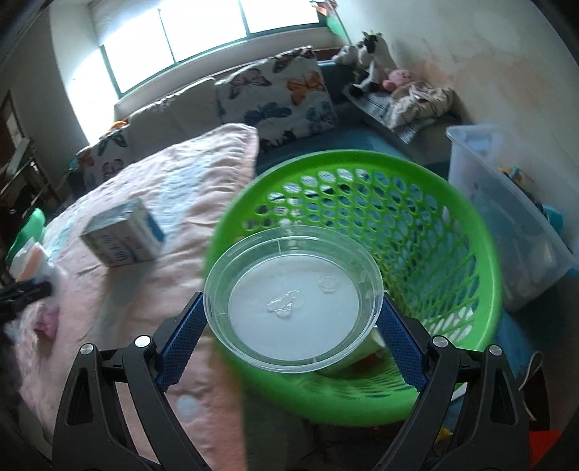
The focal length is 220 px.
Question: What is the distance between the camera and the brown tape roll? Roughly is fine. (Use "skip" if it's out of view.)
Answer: skip

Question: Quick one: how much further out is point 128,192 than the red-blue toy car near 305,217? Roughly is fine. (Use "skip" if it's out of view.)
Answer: skip

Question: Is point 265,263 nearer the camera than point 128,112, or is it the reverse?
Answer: Point 265,263

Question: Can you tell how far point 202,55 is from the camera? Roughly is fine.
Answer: About 52 in

